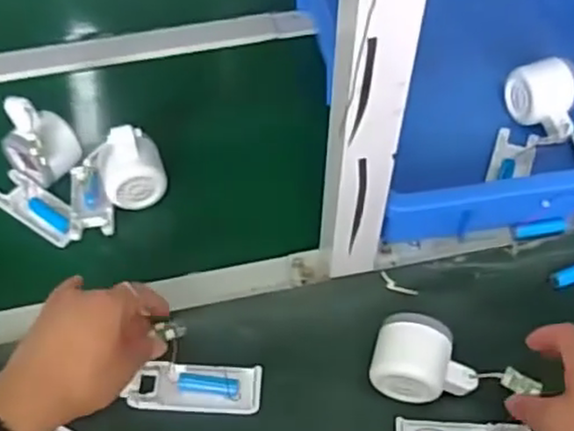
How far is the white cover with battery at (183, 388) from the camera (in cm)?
55.9
